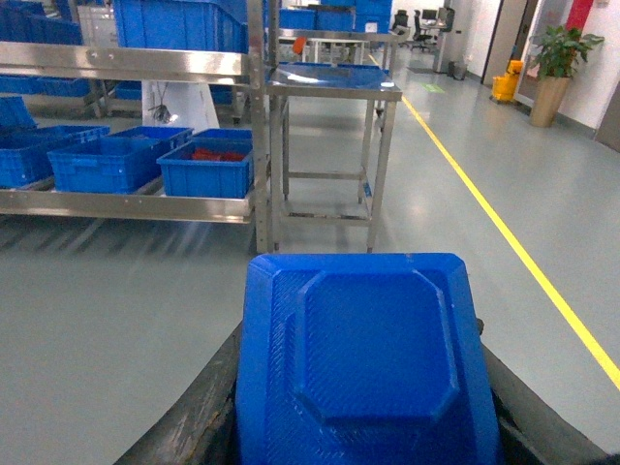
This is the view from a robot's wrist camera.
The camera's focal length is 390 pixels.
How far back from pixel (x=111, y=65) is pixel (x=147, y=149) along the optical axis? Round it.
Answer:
46 cm
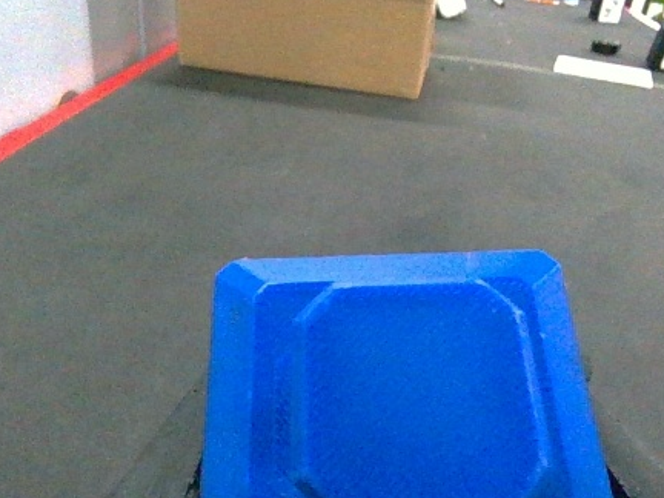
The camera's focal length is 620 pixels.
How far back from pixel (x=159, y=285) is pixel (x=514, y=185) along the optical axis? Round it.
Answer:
27 cm
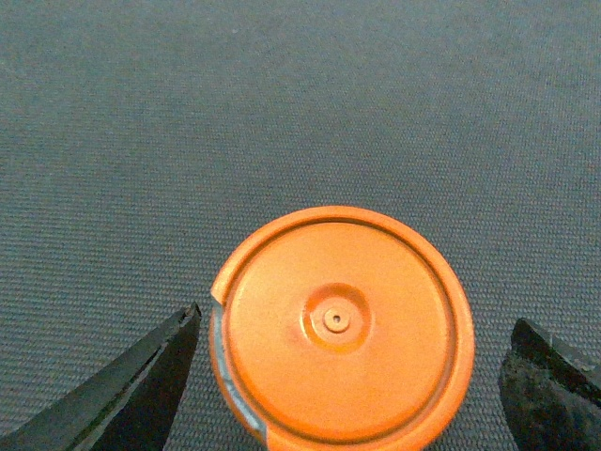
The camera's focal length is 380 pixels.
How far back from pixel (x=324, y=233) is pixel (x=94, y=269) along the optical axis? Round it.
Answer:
8 cm
